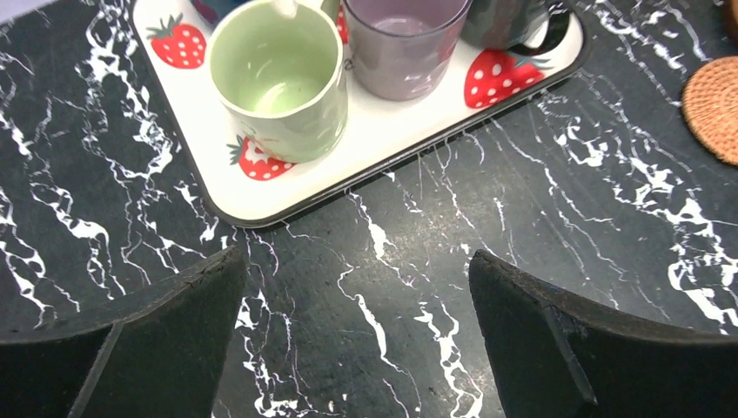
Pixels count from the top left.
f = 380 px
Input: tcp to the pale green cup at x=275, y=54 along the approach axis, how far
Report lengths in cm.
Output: Close to 17.9 cm.
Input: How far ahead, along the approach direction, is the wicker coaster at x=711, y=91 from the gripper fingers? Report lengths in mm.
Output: Estimated 197 mm.
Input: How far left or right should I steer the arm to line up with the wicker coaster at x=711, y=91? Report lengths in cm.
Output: Probably 29.6 cm to the right.
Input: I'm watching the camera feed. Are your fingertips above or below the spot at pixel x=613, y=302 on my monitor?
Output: The fingertips appear above the spot at pixel x=613, y=302 in the photo.
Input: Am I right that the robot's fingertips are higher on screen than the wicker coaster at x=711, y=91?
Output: No.
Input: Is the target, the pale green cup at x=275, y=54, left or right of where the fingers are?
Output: I'm going with left.
